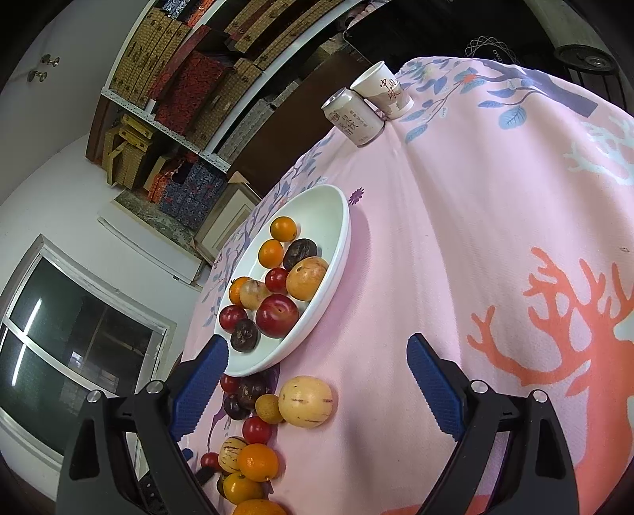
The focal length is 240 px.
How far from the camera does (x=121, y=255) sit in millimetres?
1159

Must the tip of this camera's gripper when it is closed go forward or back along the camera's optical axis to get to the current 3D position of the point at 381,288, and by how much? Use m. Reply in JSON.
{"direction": "forward", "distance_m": 0.056}

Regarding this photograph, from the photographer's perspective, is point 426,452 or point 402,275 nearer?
point 426,452

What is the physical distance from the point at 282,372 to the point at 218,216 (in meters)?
1.321

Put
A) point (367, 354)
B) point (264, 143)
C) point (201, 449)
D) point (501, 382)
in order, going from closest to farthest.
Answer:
point (501, 382) < point (367, 354) < point (201, 449) < point (264, 143)

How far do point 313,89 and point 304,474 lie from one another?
1.211 meters

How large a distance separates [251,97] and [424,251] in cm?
116.9

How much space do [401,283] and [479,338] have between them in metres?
0.076

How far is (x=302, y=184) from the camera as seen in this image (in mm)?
462

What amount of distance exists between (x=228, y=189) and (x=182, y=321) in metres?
0.849

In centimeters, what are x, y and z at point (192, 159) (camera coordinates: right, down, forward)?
(-80.8, -71.2, 129.5)

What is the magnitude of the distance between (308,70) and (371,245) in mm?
1167

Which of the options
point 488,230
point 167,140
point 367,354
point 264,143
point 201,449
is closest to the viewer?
point 488,230

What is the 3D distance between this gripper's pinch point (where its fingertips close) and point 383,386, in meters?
0.055

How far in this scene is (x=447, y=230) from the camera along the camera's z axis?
0.510ft

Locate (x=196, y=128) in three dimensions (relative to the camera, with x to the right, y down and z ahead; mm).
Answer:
(-632, -739, 992)

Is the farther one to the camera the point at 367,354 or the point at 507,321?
the point at 367,354

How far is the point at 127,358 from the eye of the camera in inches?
49.45

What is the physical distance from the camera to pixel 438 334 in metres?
0.127

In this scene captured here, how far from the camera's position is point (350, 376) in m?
0.164

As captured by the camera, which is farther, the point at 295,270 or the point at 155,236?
the point at 155,236

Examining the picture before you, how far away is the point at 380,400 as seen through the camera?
0.440 feet

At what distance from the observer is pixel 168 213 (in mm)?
1491

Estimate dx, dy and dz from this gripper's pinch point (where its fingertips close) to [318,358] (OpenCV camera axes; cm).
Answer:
(-0.1, 3.8, 7.0)

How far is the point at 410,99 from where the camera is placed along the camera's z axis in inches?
11.53

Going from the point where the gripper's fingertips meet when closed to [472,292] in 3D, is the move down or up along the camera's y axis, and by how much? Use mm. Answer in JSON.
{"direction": "up", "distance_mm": 24}

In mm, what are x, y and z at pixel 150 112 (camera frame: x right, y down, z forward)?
(-921, -868, 882)
